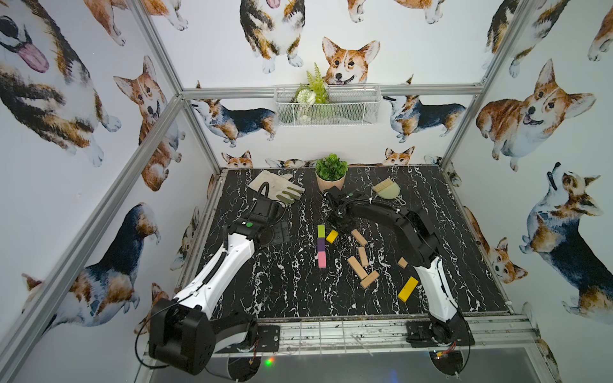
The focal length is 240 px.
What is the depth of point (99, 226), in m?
0.552
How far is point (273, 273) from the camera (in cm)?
88.8
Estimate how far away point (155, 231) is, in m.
0.792
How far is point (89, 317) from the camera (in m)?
0.559
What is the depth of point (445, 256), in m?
0.935
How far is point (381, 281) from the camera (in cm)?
87.2
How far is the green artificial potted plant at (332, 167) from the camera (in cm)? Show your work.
Endpoints: (315, 167), (348, 167)
Actual size ~ 14.3 cm
Apparent size = 348 - 315 = 33 px
Distance = focal length * actual size / apparent size = 240 * 14.3 / 33 = 104.0 cm
